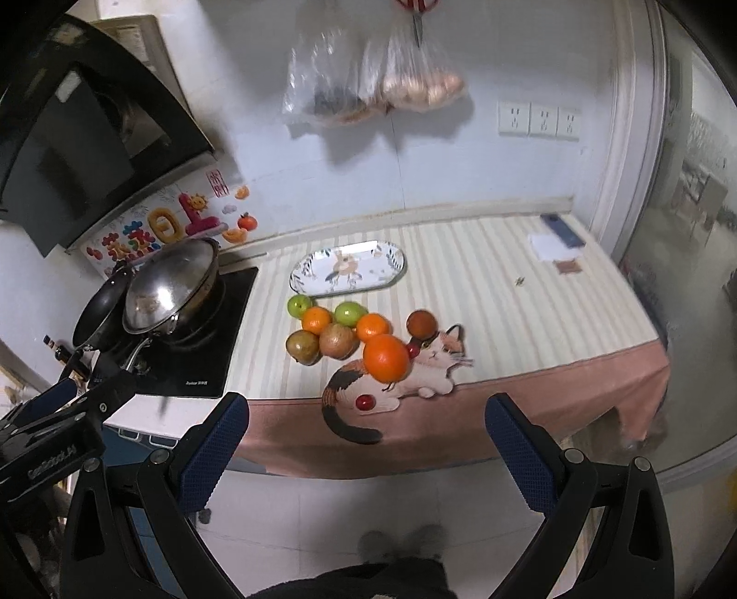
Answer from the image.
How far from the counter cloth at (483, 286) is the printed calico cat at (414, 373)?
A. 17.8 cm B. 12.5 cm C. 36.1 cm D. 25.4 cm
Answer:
D
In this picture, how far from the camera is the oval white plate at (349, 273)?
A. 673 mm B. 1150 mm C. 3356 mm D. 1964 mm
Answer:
A
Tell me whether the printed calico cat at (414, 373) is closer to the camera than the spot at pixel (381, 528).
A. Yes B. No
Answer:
A
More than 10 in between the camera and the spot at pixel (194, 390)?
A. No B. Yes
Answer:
B
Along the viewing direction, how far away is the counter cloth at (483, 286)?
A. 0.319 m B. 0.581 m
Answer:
B
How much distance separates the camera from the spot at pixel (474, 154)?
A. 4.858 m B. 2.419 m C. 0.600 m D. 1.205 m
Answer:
C
